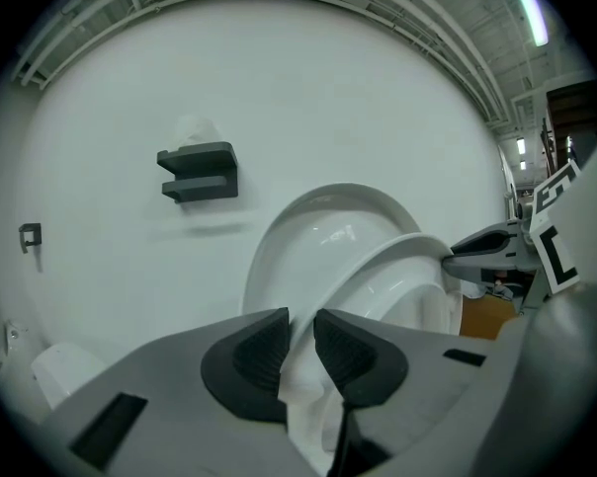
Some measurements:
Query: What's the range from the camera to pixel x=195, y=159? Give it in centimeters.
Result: I'd say 26.3 centimeters.
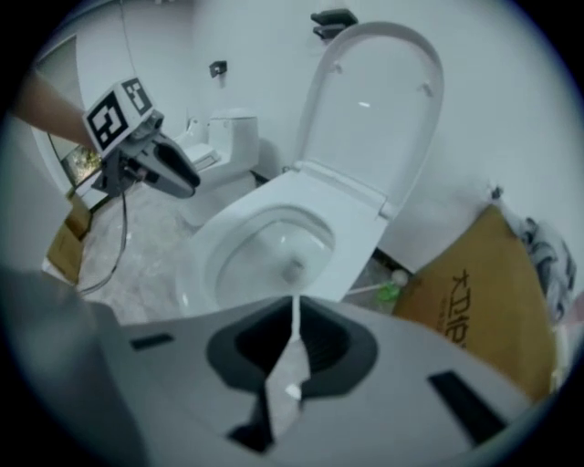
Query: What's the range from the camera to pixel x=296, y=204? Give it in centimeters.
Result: I'd say 37.7 centimeters.
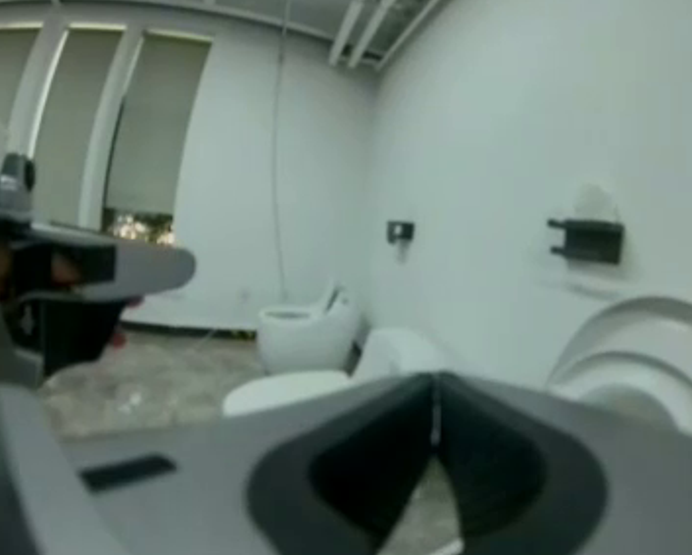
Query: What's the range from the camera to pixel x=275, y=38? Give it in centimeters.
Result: I'd say 220.9 centimeters.
